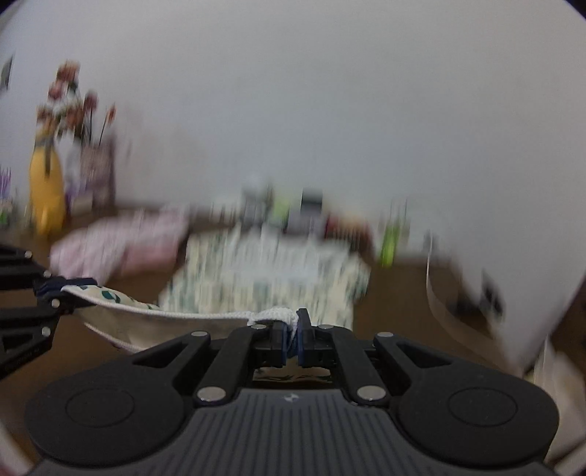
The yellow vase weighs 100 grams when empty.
Which is closer: point <67, 333>, point <481, 186>?
Answer:
point <67, 333>
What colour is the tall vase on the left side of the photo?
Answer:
Yellow
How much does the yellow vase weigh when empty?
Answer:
100 grams
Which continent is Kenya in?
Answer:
Kenya is in Africa.
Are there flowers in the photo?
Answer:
Yes, there are flowers at the left, near the wall.
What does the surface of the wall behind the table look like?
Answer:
The wall looks plain and smooth, with no clear pattern on it.
